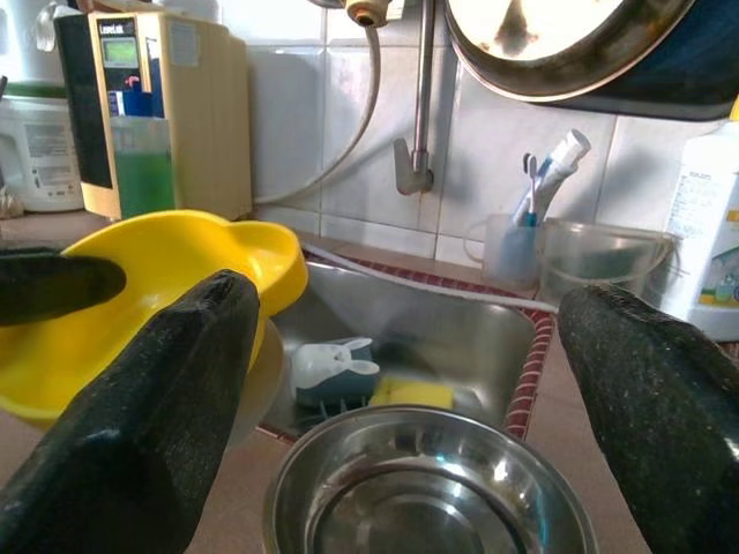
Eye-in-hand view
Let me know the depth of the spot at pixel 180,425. Its depth is about 6.3 centimetres.
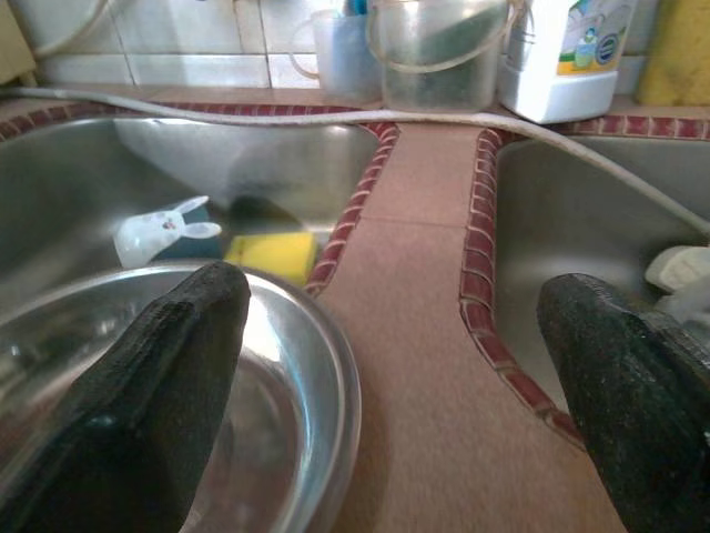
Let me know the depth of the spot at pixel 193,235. Its depth is about 45.4 centimetres.
